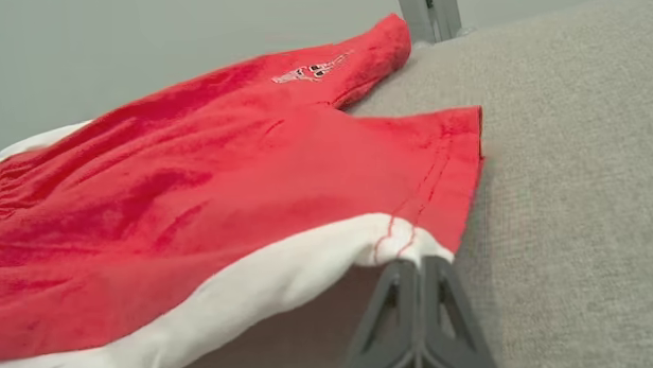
(1) Please compare point (460, 55) and point (541, 294) and say which is nearer to the camera. Reply in plain English.
Solution: Should be point (541, 294).
(2) Which is more close to camera, point (112, 342) or point (552, 258)? Reply in plain English.
Solution: Pretty sure it's point (552, 258).
(3) is point (274, 106) more distant from the lens than point (15, 9)
Solution: Nope
(4) Distance from camera to point (117, 244): does it exceed 20in?
Solution: Nope
